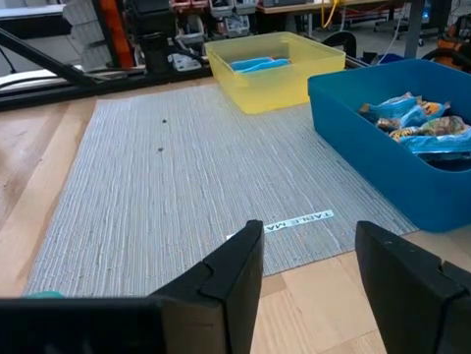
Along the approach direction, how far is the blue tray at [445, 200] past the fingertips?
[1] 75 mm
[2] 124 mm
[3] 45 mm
[2]
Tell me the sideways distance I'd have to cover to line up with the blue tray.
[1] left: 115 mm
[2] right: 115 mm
[2]
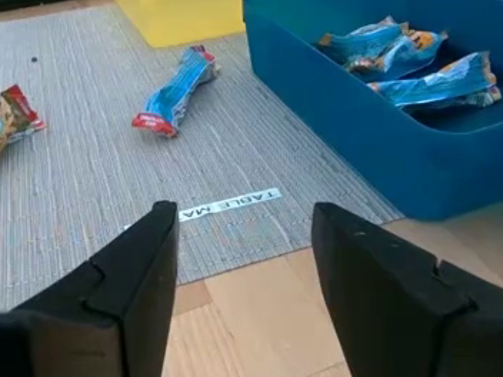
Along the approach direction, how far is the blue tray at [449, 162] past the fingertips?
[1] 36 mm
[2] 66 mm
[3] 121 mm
[3]
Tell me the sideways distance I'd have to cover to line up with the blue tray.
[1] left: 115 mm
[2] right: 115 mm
[2]
